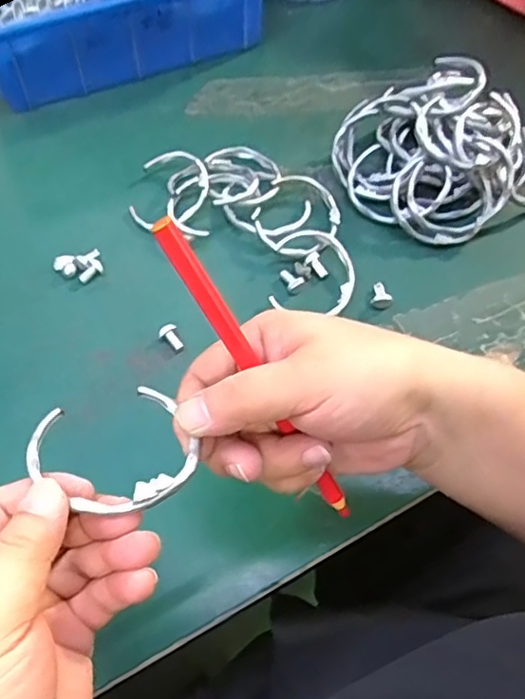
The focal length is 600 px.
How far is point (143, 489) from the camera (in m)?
0.229
